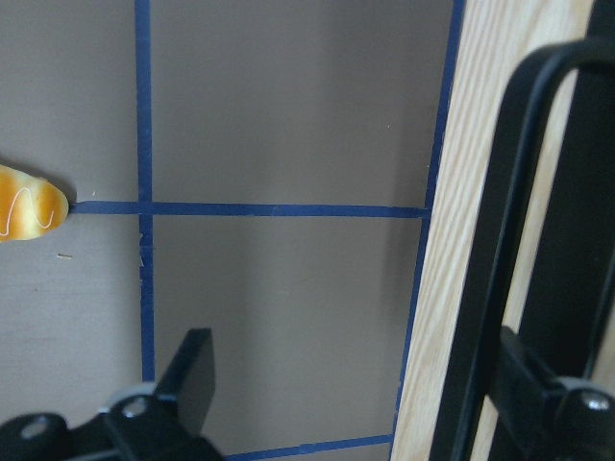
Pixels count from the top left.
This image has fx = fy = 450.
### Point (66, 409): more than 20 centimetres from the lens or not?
Yes.

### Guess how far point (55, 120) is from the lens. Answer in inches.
12.2 inches or so.

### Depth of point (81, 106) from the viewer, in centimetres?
Somewhere near 31.2 centimetres.

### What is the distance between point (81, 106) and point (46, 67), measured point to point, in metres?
0.031 metres or so.

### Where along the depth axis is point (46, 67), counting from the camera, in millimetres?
The camera is 301 millimetres from point (46, 67).

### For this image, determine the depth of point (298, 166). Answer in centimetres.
36.4 centimetres.

